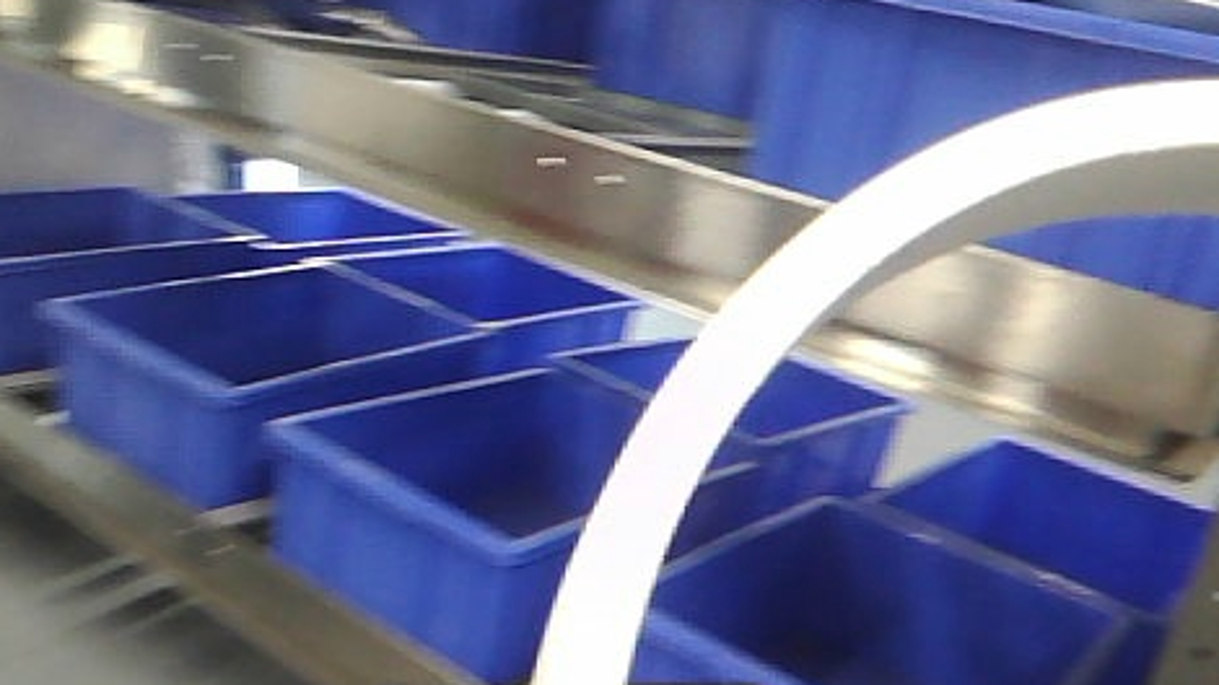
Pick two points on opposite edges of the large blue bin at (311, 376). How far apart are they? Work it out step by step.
True size ≈ 54.2 cm
Edges: (68, 414), (478, 351)
Apparent size = √((478 - 68)² + (414 - 351)²) = 415 px
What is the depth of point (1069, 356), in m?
0.81
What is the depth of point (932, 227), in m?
0.12
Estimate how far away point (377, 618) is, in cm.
135.5
